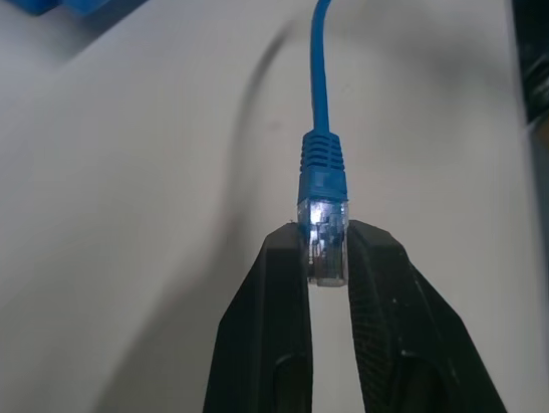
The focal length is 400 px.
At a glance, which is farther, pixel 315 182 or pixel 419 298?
pixel 315 182

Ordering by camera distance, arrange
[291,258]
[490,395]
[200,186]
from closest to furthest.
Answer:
[490,395] < [291,258] < [200,186]

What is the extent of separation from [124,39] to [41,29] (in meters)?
0.031

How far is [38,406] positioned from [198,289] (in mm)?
51

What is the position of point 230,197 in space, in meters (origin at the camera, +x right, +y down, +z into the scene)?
(-0.017, -0.004, 0.154)

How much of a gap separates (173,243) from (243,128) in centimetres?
6.5

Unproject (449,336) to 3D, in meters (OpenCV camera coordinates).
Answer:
(0.028, 0.021, 0.063)

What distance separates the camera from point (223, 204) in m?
0.151

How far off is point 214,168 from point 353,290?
0.296 ft

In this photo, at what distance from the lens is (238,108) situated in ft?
0.591

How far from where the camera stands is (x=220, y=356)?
0.063m

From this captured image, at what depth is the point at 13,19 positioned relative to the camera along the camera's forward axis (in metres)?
0.158

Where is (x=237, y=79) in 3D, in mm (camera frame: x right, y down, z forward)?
(-18, -61, 190)

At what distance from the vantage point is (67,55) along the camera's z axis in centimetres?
15.9

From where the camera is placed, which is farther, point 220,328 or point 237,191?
point 237,191

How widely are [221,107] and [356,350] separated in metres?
0.128

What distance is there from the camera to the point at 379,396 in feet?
0.220

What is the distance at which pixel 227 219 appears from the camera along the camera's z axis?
0.488ft

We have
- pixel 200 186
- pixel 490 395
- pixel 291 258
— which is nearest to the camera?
pixel 490 395

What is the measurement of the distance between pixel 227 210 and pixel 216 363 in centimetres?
9.2

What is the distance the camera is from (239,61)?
19.7 cm

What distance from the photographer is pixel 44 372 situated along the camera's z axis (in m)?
0.108

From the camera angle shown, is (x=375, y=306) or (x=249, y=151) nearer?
(x=375, y=306)
